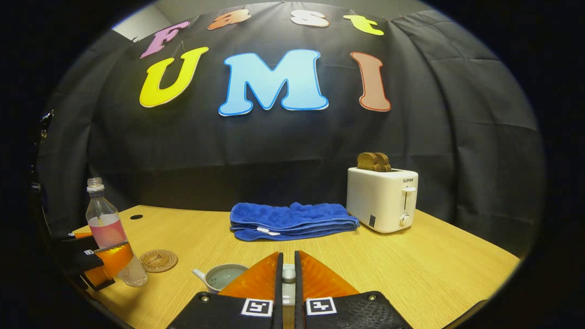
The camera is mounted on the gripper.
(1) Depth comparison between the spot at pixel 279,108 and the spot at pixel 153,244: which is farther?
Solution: the spot at pixel 279,108
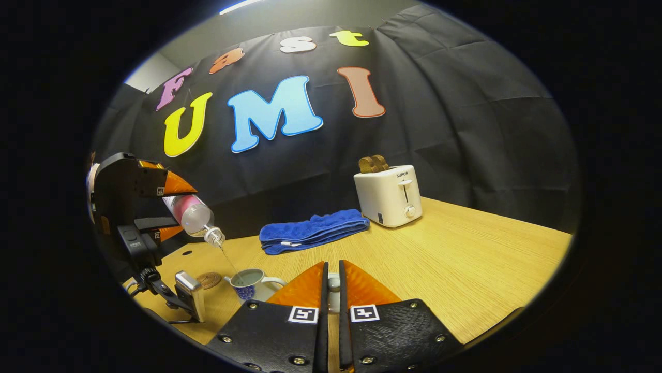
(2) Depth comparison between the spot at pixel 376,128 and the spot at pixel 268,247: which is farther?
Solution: the spot at pixel 376,128
